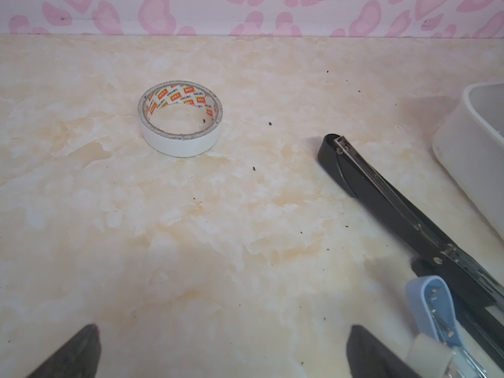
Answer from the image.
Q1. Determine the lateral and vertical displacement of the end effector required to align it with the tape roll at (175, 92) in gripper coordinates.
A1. 5.0 centimetres left and 5.1 centimetres up.

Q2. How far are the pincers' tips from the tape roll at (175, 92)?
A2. 27.4 centimetres.

